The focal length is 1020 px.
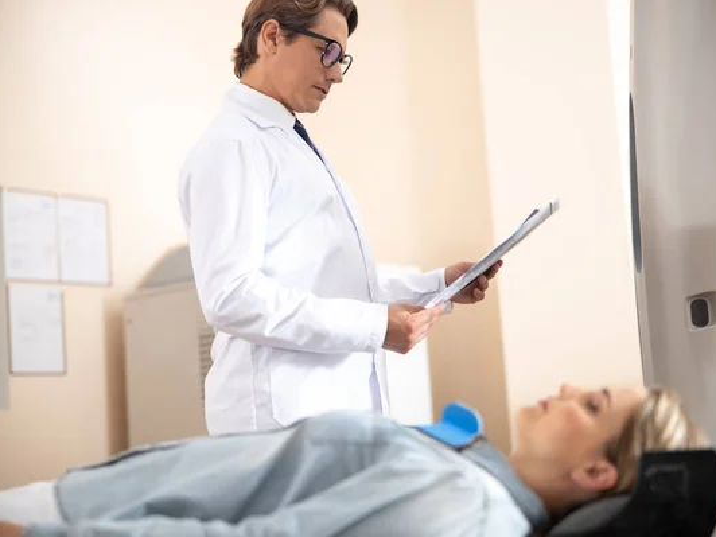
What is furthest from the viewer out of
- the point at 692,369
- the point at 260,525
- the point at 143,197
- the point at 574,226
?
the point at 143,197

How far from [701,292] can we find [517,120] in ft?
5.28

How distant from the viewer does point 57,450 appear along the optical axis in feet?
10.6

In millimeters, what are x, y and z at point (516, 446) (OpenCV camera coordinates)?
(182, 205, 1176)

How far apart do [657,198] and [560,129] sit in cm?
141

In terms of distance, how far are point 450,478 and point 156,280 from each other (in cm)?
249

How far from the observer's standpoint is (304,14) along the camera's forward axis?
1705 millimetres

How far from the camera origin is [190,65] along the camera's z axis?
3.73 m

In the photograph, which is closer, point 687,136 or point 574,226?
point 687,136

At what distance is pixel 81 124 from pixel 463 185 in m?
1.31

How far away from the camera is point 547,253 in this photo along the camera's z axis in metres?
3.05

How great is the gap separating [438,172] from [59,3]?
1.41 metres

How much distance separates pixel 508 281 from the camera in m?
3.12

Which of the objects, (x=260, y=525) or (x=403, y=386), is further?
(x=403, y=386)

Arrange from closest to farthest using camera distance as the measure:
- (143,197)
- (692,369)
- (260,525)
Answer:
1. (260,525)
2. (692,369)
3. (143,197)

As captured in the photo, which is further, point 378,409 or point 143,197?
point 143,197

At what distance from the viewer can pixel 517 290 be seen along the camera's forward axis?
3.09m

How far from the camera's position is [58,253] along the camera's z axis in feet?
11.0

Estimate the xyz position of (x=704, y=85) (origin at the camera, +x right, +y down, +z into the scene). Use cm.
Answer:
(58, -30, 169)

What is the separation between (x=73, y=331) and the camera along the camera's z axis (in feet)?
11.0

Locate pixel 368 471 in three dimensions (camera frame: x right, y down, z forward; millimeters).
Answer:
(11, 218, 1098)

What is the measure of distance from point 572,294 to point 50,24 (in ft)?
6.23

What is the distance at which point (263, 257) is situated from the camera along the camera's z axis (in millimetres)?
1579
